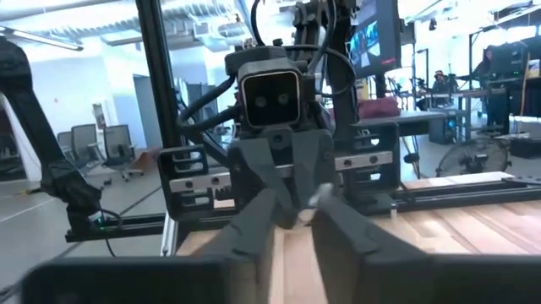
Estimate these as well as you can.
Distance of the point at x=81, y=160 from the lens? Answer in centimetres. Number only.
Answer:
407
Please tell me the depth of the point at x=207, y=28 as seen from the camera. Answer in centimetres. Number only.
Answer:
488
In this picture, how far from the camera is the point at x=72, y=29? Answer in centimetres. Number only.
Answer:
437
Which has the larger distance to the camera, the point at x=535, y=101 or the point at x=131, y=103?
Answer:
point at x=131, y=103
